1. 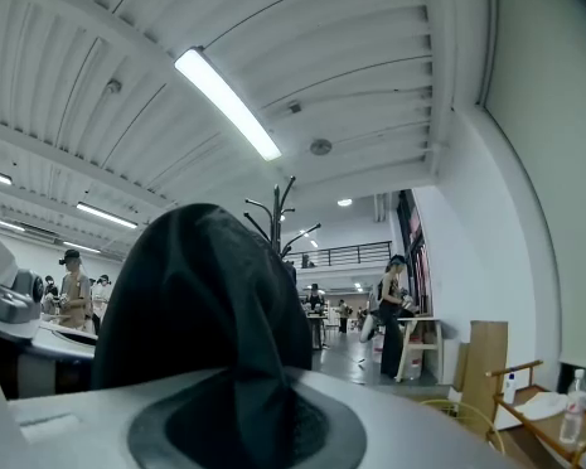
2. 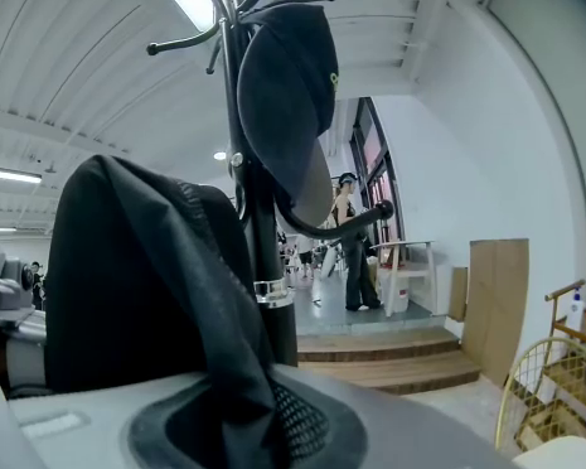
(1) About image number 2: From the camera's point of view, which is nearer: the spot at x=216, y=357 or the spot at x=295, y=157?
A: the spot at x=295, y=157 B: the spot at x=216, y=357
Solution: B: the spot at x=216, y=357
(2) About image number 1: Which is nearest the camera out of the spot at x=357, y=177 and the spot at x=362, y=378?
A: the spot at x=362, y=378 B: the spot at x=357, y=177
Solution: A: the spot at x=362, y=378
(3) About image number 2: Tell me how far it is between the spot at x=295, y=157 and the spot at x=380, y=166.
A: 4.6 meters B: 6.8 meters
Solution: A: 4.6 meters
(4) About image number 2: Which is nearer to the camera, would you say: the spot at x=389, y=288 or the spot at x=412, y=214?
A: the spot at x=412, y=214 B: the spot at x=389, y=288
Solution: B: the spot at x=389, y=288
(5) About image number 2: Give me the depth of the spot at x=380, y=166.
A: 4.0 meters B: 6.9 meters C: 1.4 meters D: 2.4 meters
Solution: A: 4.0 meters
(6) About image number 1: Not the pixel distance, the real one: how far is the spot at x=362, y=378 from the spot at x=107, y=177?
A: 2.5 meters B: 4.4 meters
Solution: B: 4.4 meters
